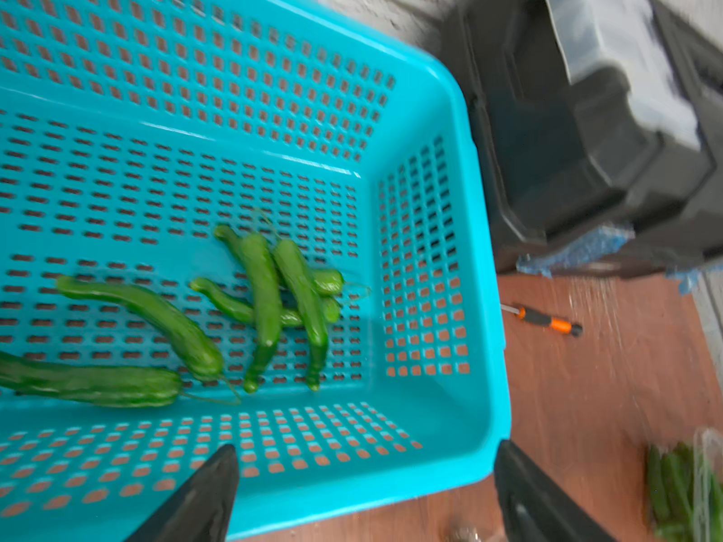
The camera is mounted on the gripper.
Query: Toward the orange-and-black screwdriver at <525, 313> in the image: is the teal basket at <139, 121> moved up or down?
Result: Down.
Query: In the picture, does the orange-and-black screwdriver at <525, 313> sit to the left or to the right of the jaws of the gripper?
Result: Right.
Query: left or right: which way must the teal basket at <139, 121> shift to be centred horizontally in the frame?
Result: Right.
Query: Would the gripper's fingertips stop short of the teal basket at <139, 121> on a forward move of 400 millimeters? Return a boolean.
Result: False
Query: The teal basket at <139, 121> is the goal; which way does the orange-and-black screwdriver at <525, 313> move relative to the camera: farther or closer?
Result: Closer.
